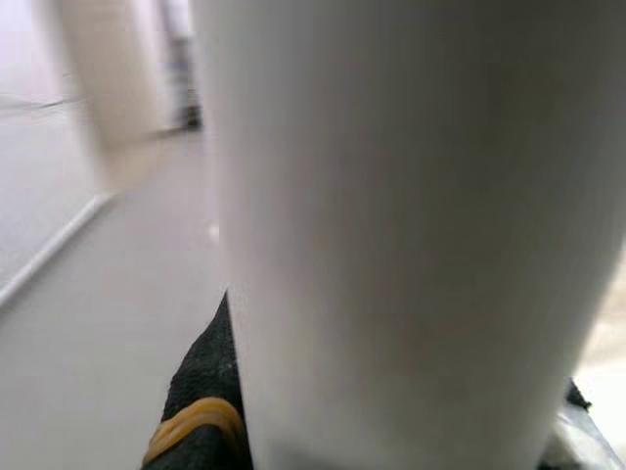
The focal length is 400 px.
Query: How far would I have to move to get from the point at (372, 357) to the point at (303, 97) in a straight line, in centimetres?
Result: 4.2 centimetres or so.
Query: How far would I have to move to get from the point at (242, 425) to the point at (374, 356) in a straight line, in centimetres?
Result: 3.1 centimetres or so.
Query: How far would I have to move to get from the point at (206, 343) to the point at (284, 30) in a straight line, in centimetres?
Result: 6.0 centimetres or so.
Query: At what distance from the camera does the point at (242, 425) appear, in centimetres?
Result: I'd estimate 7.5 centimetres.
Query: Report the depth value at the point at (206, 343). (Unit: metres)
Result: Depth: 0.073 metres.
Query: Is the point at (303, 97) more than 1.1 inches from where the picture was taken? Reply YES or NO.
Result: YES.
